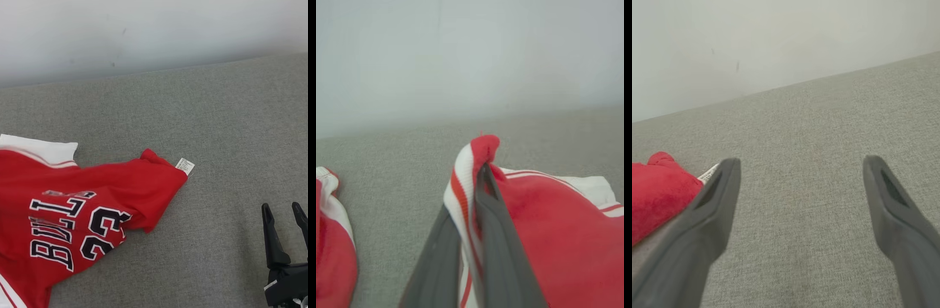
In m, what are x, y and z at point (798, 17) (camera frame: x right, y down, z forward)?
(0.024, -0.228, 0.513)

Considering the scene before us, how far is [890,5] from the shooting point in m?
0.49

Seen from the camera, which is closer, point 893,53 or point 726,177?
point 726,177

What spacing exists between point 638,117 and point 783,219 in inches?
20.50

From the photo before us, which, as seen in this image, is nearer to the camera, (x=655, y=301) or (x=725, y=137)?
(x=655, y=301)

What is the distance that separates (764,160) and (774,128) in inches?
2.11

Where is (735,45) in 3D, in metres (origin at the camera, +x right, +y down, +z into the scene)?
(-0.086, -0.190, 0.544)

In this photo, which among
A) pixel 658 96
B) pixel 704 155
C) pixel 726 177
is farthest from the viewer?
pixel 658 96

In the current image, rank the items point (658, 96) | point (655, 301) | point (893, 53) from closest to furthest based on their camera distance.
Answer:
point (655, 301) → point (893, 53) → point (658, 96)

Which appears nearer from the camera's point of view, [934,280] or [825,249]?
[934,280]

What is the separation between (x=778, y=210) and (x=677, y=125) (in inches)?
9.09

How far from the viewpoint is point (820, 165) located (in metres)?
0.24

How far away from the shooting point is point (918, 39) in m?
0.52

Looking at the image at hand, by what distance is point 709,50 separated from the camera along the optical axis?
552 mm

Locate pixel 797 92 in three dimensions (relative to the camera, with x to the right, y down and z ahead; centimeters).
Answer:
(1.5, -7.7, 38.1)

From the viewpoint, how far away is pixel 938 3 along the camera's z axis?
483mm

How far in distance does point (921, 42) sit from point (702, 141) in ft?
1.37

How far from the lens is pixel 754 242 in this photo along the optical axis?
0.20 meters

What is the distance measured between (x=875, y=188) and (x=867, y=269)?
3.57 inches

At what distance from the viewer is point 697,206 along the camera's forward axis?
9.1 cm

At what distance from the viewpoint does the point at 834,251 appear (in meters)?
0.18

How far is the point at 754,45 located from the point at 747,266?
0.44 m

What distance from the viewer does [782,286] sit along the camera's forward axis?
171mm
